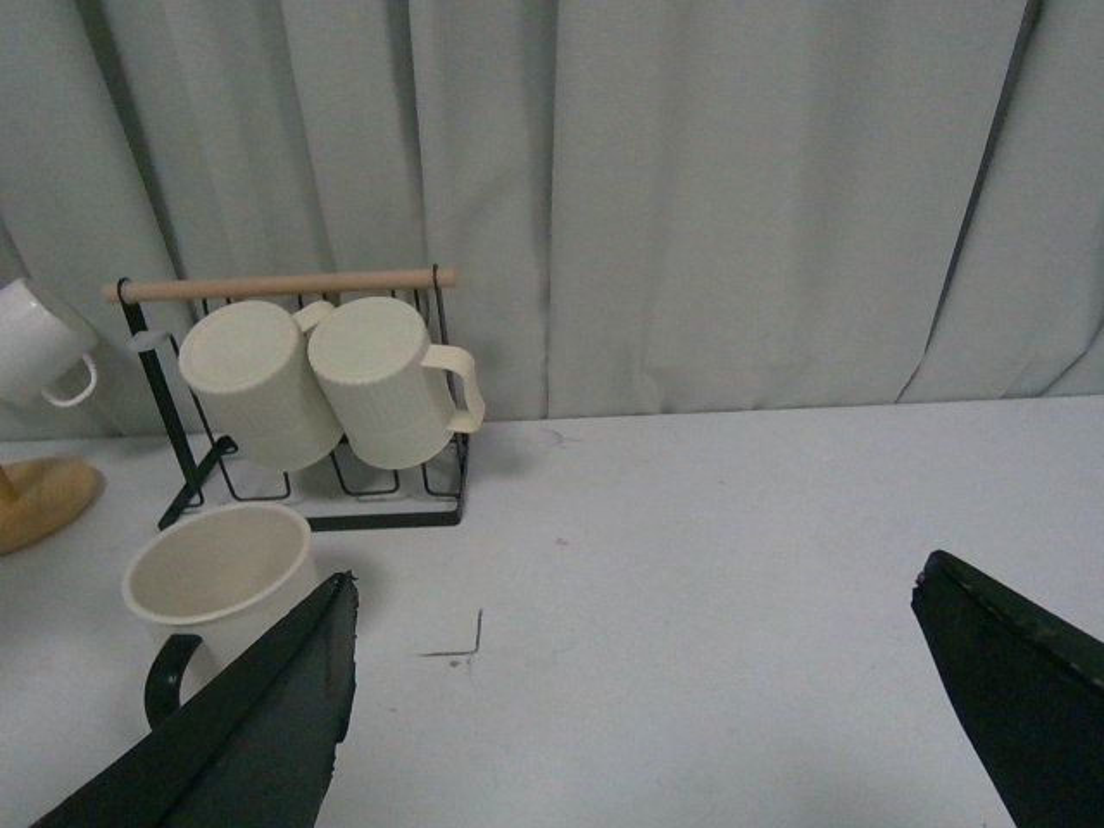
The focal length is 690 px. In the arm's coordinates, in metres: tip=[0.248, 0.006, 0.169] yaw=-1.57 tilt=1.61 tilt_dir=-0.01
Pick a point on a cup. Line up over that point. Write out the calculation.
Cup: pixel (376, 363)
Spot straight below the gripper: below the image
Error right in the image ≈ -0.117 m
Error up in the image ≈ 0.307 m
Image right, in the arm's axes = (cos(yaw), sin(yaw)) = (cos(-1.57), sin(-1.57)) = (0.001, -1.000)
Image up, in the arm's axes = (-sin(yaw), cos(yaw)) = (1.000, 0.001)
Move = error right · image right + error up · image up = -0.117 · (0.001, -1.000) + 0.307 · (1.000, 0.001) = (0.307, 0.117) m
Target = tip + move = (0.248, 0.006) + (0.307, 0.117) = (0.555, 0.123) m
Length of the move = √(0.307² + 0.117²) = 0.329 m
Lined up to begin with (within 0.02 m)? 0.329 ≥ 0.02, so no
